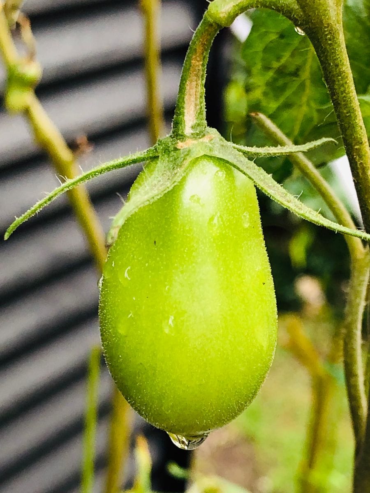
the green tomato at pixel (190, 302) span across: 3 centimeters
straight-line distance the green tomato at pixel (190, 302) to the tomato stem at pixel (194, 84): 4 centimeters
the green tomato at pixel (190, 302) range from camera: 16 centimeters
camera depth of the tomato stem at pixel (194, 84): 16 centimeters
